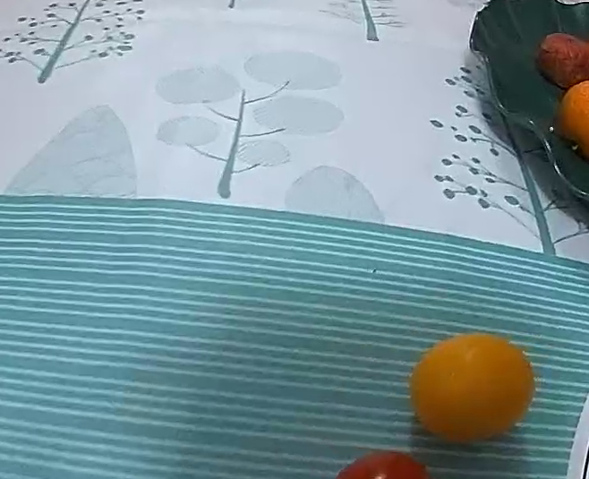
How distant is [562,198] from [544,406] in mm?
103

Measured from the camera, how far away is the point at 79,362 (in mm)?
156

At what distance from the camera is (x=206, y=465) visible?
0.462 feet

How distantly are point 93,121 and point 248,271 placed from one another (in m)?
0.104

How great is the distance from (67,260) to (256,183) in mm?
74

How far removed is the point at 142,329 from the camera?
16.5cm

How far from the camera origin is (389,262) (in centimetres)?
19.0

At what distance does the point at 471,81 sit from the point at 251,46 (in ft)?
0.368

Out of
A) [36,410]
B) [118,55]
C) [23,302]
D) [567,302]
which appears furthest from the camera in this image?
[118,55]

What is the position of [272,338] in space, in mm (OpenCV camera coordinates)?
(-7, 30, 167)

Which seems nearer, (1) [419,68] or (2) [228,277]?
(2) [228,277]

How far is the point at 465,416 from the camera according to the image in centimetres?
13.4

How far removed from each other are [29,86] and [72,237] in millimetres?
107

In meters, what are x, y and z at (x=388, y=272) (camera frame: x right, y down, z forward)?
(0.032, 0.011, 0.187)

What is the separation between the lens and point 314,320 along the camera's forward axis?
173mm

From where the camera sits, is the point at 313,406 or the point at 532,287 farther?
the point at 532,287

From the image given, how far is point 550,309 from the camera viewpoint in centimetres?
18.6

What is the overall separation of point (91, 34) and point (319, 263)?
188 mm

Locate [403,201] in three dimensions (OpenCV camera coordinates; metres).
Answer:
(0.041, -0.015, 0.209)

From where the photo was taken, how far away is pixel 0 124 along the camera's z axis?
0.731ft

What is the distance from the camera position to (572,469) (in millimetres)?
149

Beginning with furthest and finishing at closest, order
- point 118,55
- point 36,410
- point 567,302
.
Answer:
1. point 118,55
2. point 567,302
3. point 36,410

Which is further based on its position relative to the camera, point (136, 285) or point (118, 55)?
point (118, 55)
